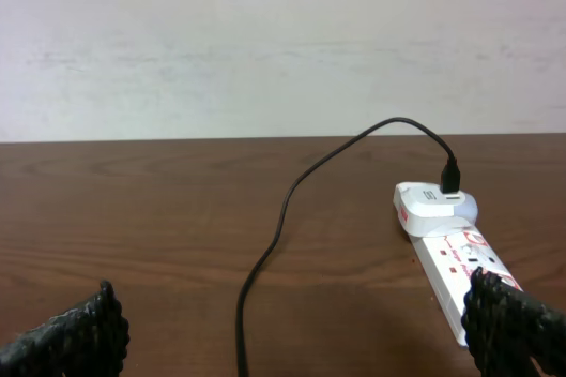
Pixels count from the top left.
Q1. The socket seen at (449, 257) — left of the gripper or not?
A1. No.

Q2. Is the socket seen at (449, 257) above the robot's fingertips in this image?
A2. Yes.

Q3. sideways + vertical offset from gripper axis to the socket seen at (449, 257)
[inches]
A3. 5.7 inches right, 4.4 inches down.

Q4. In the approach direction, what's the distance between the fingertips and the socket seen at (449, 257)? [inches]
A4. 7.4 inches.

